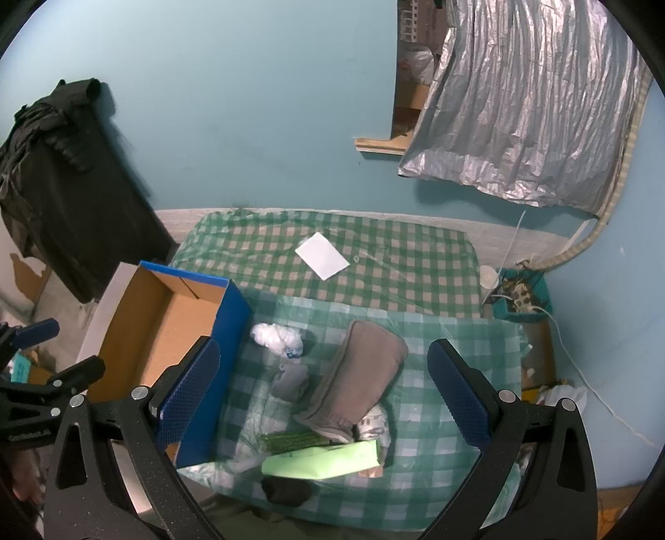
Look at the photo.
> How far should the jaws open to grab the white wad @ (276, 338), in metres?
Close to 0.05 metres.
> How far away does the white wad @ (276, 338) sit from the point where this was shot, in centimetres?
39 centimetres or so.
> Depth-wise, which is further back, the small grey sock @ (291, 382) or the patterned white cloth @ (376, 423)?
Farther: the small grey sock
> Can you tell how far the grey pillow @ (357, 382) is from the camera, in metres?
Looks like 0.34 metres.
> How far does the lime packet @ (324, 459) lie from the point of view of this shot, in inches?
Approximately 11 inches.
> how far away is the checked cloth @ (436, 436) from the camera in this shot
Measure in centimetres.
It's roughly 32 centimetres from the lens.
